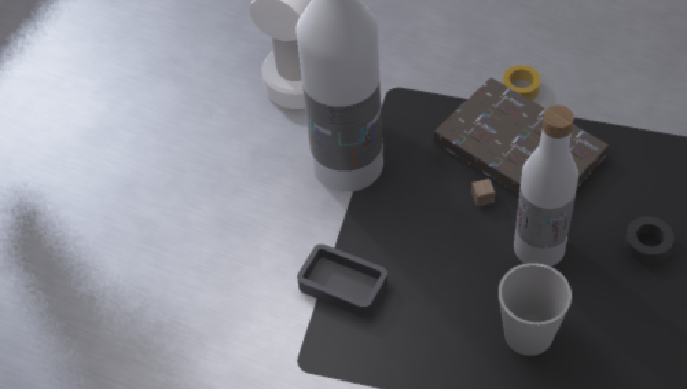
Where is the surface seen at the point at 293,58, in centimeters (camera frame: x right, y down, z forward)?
(-6.2, -16.8, 144.8)

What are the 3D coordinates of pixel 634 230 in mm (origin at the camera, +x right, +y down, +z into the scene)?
(336, 41, 1334)

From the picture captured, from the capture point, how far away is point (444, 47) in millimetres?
1552

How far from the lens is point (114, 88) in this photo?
5.040ft

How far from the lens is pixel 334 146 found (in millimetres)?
1347

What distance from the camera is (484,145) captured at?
141.8cm

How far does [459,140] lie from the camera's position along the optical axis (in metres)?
1.424

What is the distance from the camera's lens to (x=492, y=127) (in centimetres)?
143.4

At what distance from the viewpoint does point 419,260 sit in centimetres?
134.8

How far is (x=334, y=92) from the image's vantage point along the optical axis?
1273mm

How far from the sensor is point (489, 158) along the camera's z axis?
1.404 metres

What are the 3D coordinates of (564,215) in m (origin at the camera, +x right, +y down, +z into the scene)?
(0.240, 0.022, 1.258)
